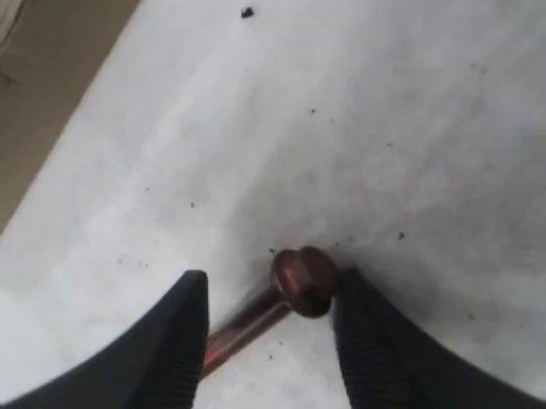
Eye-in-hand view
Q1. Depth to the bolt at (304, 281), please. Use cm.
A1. 11.3 centimetres

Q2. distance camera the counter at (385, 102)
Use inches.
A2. 4.2 inches

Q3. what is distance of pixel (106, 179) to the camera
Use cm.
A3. 15.1 centimetres

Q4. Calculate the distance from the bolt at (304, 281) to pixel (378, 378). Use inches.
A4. 1.4 inches

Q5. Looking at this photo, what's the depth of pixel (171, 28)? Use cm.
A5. 12.7 centimetres

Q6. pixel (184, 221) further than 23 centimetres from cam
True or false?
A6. false

